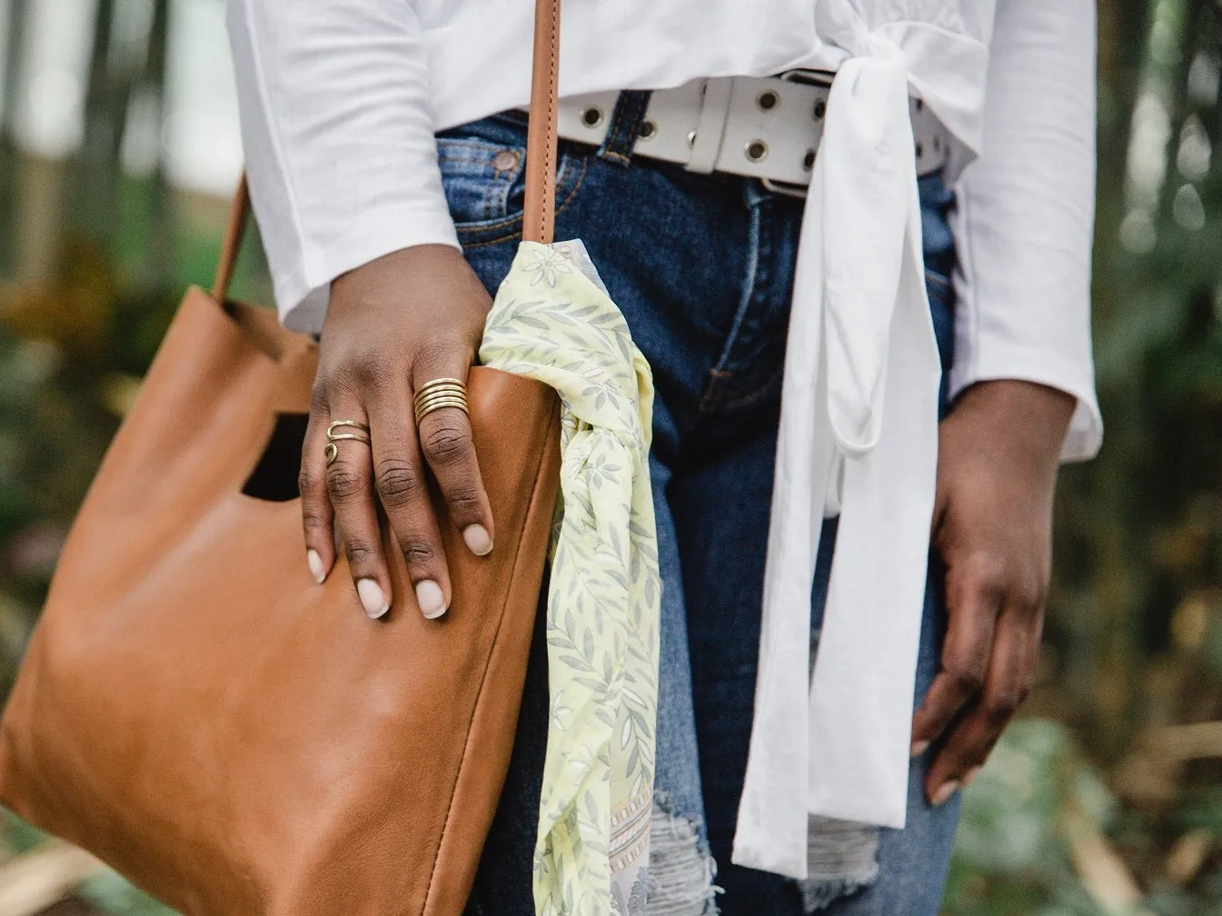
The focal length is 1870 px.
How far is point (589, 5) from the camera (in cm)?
96.9
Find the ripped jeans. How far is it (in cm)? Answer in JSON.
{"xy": [707, 674], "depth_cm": 109.9}
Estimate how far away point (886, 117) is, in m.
0.970
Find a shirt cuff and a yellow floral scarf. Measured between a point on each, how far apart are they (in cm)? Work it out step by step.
Shirt cuff: at (349, 255), depth ~ 96.3 cm
Yellow floral scarf: at (591, 622), depth ~ 89.4 cm
Difference across the image ~ 22.0 cm
Depth difference = 96.3 - 89.4 = 6.9 cm
Distance = sqrt(difference across the image**2 + depth difference**2) = sqrt(22.0**2 + 6.9**2) = 23.1 cm
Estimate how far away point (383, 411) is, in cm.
91.0
